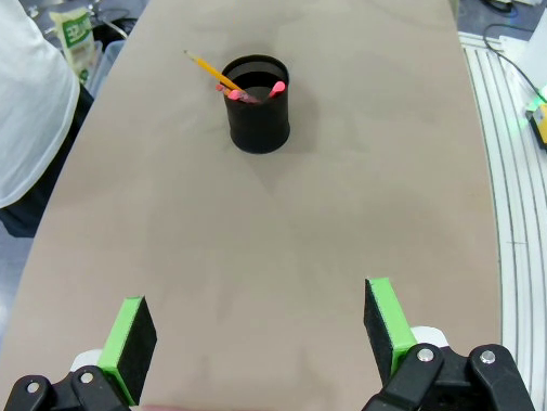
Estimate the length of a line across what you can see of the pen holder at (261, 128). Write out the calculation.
Actual span ≈ 12.6 cm
Opposite edges: (255, 55), (257, 153)
Span in the image = √((257 − 255)² + (153 − 55)²) = 98 px
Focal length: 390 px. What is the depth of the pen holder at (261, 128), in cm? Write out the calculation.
Distance = focal length × actual span / span in the image = 390 × 12.6 / 98 = 50.1 cm
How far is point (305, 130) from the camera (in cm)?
53.3
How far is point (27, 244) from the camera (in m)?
1.511
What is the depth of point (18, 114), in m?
0.594
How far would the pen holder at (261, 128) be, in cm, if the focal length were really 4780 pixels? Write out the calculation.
Distance = focal length × actual span / span in the image = 4780 × 12.6 / 98 = 614.6 cm
